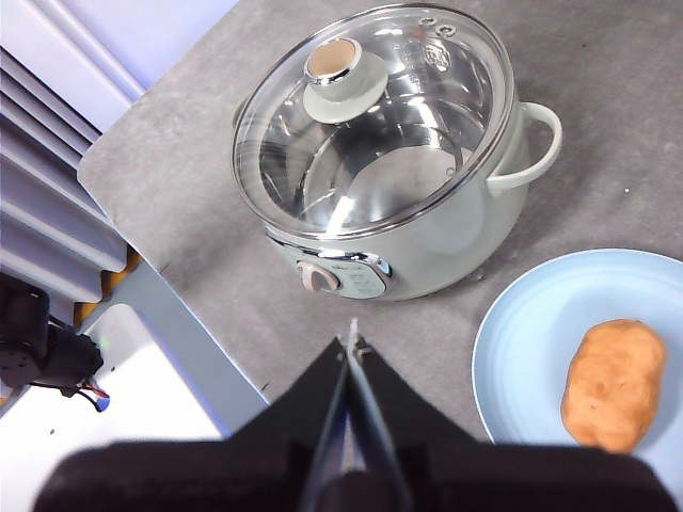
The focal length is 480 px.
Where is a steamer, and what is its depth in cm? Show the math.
Location: (426, 229)
Edge pixels: (273, 241), (510, 64)
Apparent span = sqrt((510 - 273)^2 + (241 - 64)^2) = 296 px
Actual span ≈ 23.1 cm
Depth = focal length * actual span / apparent span = 480 * 23.1 / 296 = 37.5 cm
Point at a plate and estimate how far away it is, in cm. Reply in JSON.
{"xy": [523, 331], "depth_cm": 39.3}
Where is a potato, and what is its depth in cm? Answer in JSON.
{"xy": [615, 384], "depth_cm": 31.0}
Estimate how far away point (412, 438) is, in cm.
8.0
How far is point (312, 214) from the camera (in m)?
0.476
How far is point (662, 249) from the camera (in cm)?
39.0
